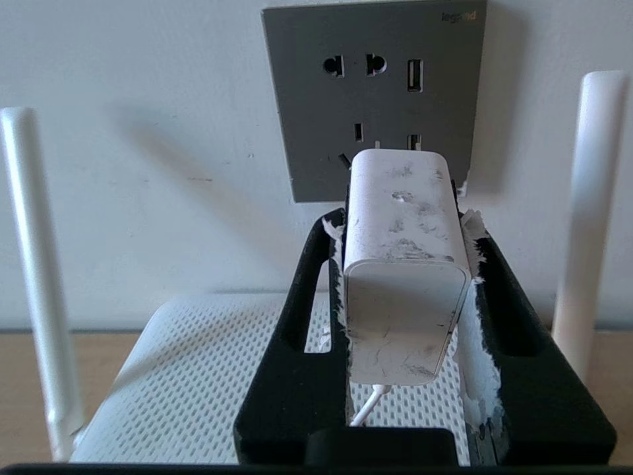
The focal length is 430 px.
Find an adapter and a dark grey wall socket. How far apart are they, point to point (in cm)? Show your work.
Adapter: at (405, 309), depth ~ 10.7 cm
Dark grey wall socket: at (326, 132), depth ~ 20.8 cm
Offset in the image plane ~ 7.6 cm
Depth offset = 20.8 - 10.7 = 10.1 cm
Distance = sqrt(offset in the image plane**2 + depth offset**2) = sqrt(7.6**2 + 10.1**2) = 12.6 cm
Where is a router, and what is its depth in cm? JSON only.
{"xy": [187, 370], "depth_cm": 23.4}
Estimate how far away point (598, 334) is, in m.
0.294
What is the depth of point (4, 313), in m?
0.297
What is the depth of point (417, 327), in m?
0.112
